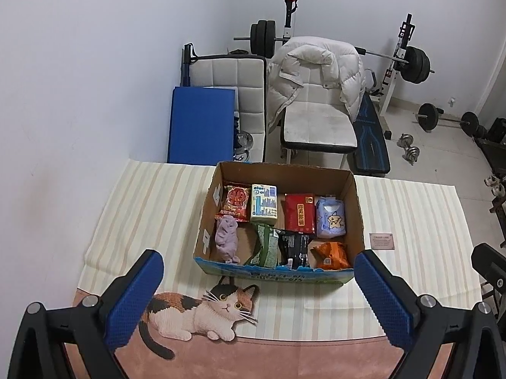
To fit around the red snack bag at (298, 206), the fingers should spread 0.08m.
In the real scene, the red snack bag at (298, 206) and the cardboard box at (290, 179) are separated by 0.07m, point to point.
